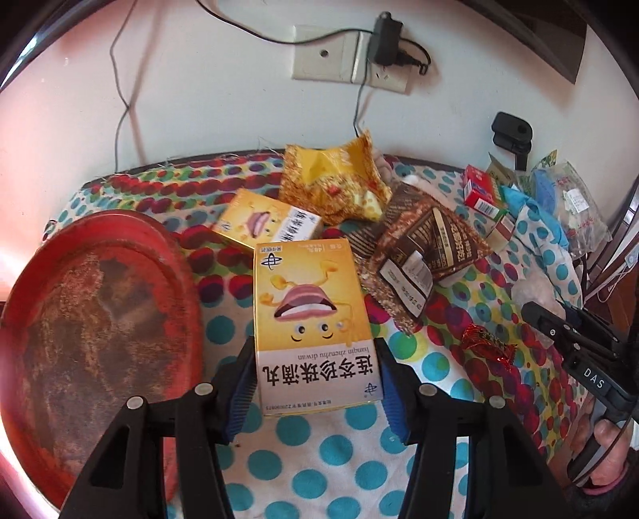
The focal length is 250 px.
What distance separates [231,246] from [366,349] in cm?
17.8

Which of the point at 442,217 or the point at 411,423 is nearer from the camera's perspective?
the point at 411,423

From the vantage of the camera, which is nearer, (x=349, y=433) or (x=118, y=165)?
(x=349, y=433)

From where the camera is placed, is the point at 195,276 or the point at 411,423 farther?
the point at 195,276

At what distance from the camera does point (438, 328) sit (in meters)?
0.201

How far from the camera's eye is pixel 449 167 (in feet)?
1.276

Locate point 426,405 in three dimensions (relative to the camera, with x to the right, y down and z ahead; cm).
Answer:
(3.6, 4.2, 6.5)

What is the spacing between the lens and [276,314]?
0.351ft

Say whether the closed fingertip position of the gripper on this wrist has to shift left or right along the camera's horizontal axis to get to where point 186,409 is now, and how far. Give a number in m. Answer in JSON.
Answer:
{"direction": "left", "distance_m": 0.040}

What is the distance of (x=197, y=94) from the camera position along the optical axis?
249 mm

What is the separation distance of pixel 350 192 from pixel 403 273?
0.109m

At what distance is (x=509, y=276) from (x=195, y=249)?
1.241 ft

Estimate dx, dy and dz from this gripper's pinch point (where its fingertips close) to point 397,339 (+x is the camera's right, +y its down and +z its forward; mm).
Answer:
(69, 19, 64)

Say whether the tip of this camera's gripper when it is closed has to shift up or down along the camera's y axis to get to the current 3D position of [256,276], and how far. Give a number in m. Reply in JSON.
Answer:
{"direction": "up", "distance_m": 0.035}

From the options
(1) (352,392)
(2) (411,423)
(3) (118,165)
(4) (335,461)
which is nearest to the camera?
(2) (411,423)

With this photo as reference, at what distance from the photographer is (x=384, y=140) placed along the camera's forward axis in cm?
36.0

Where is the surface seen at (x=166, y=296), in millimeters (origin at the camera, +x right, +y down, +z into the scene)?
(-135, 18, 194)

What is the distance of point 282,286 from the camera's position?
11.4cm

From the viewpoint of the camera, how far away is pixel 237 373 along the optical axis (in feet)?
0.275

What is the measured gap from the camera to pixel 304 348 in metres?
0.100

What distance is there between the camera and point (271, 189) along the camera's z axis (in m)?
0.286

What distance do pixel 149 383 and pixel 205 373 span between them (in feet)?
0.172

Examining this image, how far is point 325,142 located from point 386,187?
0.583 ft

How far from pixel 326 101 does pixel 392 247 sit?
26.6cm

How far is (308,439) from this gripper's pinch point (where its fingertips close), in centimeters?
8.3

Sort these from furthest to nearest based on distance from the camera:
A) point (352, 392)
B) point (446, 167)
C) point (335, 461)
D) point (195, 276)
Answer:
point (446, 167) > point (195, 276) > point (335, 461) > point (352, 392)

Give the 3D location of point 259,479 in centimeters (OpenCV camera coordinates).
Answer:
(-3.9, 14.2, 12.5)
